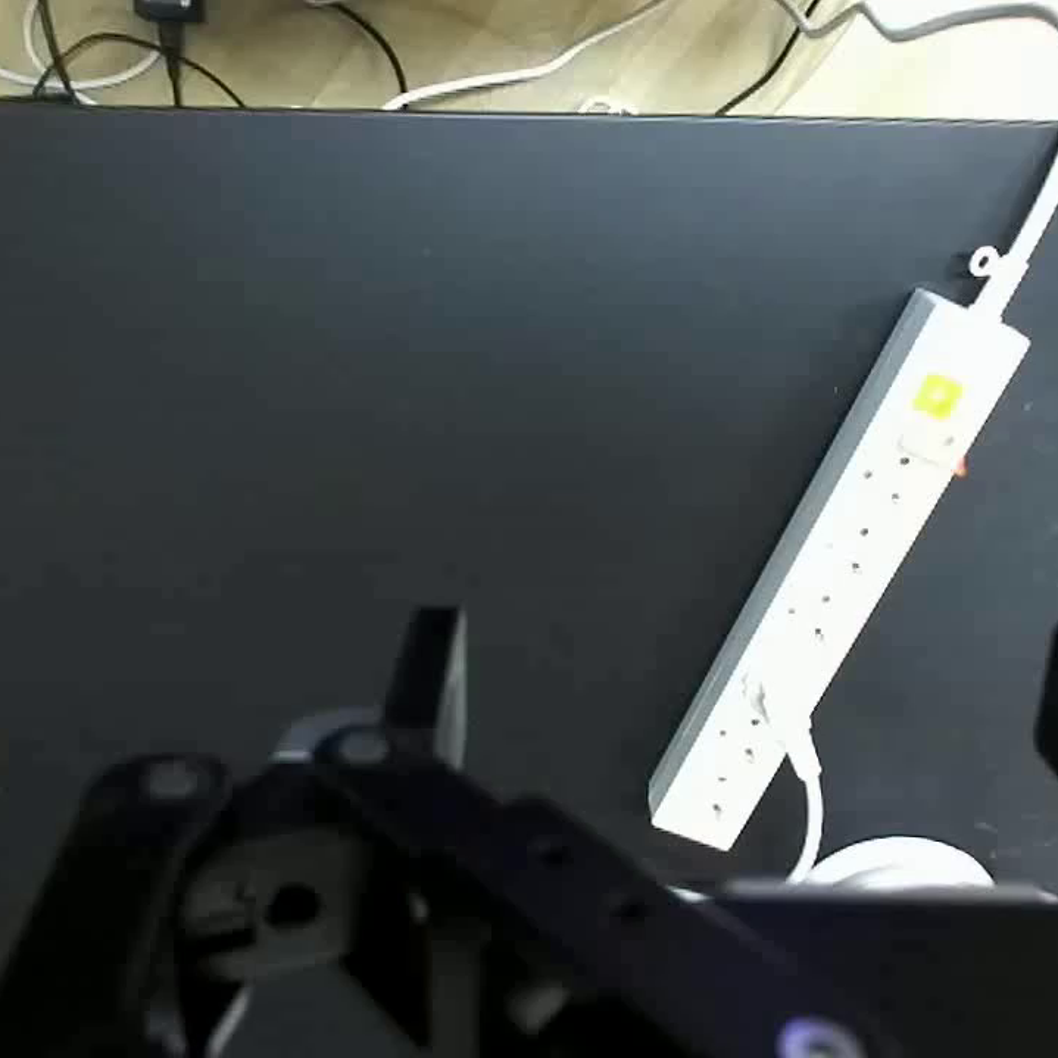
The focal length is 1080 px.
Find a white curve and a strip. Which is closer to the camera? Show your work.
White curve: pixel (902, 864), depth ≈ 65.7 cm
Strip: pixel (845, 567), depth ≈ 56.5 cm
Compare the depths: 56.5 < 65.7
Closer to the camera: strip
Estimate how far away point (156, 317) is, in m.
0.54
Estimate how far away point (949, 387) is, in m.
0.52
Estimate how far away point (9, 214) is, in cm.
52.6
